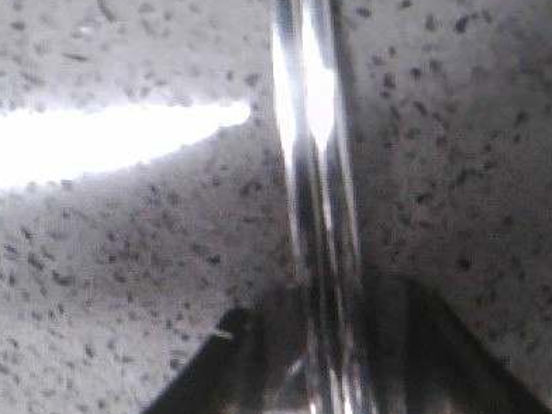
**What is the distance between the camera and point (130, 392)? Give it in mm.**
133

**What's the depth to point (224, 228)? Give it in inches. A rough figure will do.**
5

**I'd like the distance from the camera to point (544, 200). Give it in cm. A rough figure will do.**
11

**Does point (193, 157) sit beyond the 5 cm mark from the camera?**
yes

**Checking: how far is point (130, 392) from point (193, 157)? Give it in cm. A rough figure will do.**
5

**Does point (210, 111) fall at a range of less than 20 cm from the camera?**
yes

